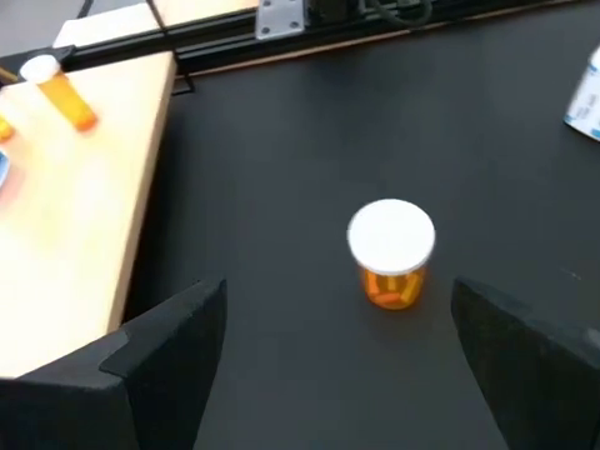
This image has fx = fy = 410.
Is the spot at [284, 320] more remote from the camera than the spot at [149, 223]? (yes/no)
no
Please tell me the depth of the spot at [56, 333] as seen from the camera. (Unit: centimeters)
25.2 cm
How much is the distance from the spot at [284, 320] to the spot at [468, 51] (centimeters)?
29.9 cm
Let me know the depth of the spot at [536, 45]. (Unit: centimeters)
36.3 cm
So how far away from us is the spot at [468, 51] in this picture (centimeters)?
37.6 cm
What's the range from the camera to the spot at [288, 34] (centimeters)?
41.1 cm
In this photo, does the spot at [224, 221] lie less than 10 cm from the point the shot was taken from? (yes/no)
no
